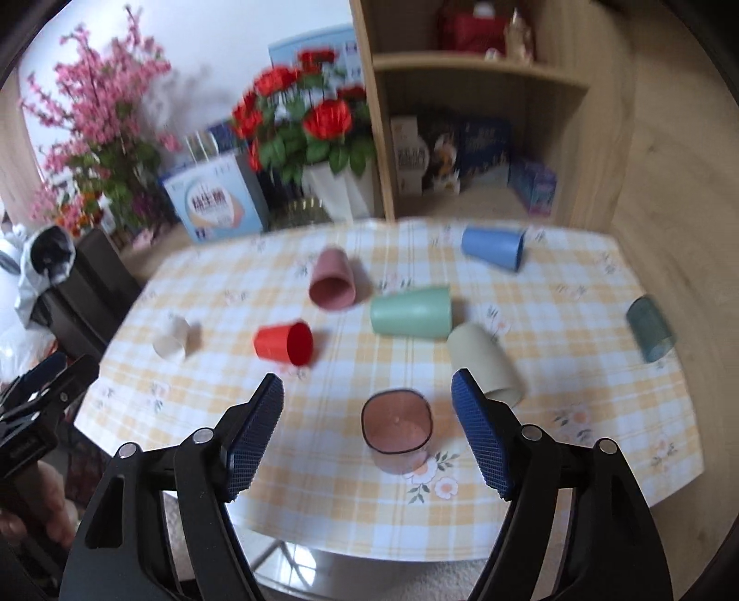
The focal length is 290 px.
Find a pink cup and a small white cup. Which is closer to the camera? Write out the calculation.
Pink cup: pixel (332, 291), depth ≈ 47.2 cm
Small white cup: pixel (170, 343), depth ≈ 41.5 cm
Compare the depths: 41.5 < 47.2
Closer: small white cup
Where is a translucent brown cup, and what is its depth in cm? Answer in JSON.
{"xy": [396, 418], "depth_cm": 23.2}
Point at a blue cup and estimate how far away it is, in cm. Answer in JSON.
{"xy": [499, 247], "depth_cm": 42.6}
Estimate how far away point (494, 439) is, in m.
0.072
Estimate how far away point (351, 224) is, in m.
0.606
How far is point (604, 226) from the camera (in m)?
0.475
